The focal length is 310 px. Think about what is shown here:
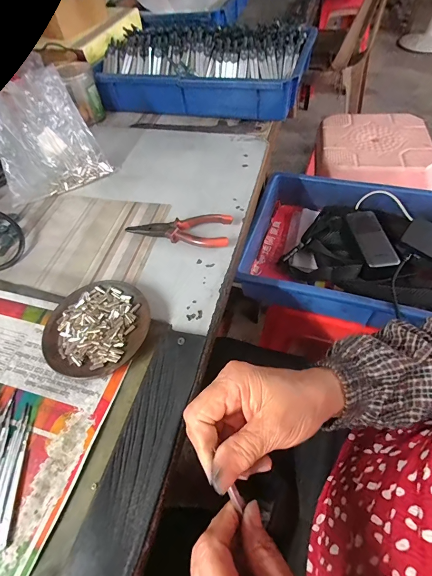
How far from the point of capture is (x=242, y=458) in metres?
0.20

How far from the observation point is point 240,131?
60.2 cm

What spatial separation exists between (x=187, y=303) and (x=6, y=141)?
0.40m

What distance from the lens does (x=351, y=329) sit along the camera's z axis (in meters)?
0.52

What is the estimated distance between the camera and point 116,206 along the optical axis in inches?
19.25

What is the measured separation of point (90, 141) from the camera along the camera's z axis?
1.674 ft

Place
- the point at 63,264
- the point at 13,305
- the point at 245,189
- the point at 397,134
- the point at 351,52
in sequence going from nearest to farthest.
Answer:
the point at 13,305 → the point at 63,264 → the point at 245,189 → the point at 397,134 → the point at 351,52

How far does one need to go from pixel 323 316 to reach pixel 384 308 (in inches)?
4.17

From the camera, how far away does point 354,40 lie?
134.6 centimetres

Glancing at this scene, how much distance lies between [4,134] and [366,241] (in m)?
0.61

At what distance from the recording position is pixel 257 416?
0.21m

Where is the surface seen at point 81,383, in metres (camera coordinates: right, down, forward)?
(-0.137, 0.097, 0.320)

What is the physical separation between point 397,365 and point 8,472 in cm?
34.5

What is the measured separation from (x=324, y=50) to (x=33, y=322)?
1562mm

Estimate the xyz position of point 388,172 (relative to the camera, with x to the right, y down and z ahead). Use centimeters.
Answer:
(43.5, -29.2, 78.9)

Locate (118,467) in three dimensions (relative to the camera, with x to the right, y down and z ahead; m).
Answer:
(-0.082, 0.151, 0.264)

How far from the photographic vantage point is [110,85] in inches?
25.00

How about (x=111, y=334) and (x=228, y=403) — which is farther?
(x=111, y=334)

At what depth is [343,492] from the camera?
310 mm

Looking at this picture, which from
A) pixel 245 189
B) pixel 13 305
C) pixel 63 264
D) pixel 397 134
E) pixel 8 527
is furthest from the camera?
pixel 397 134

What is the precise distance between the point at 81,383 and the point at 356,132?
0.95 meters

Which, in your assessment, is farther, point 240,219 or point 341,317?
point 341,317

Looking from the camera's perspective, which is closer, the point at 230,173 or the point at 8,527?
the point at 8,527
